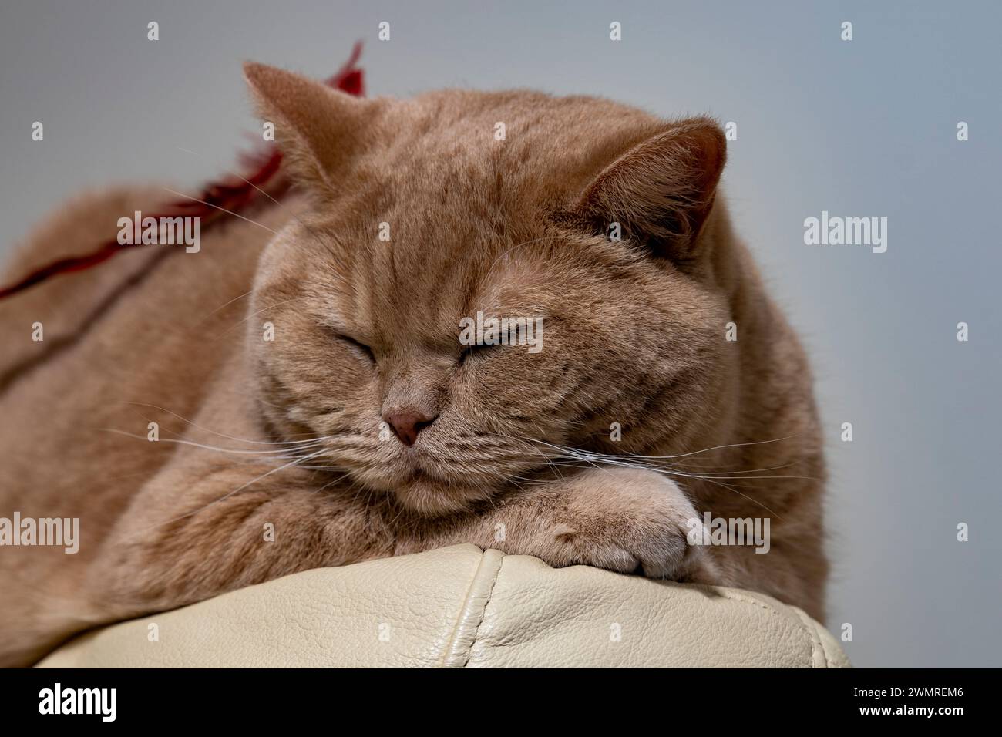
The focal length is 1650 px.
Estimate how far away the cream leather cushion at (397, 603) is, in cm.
40.4
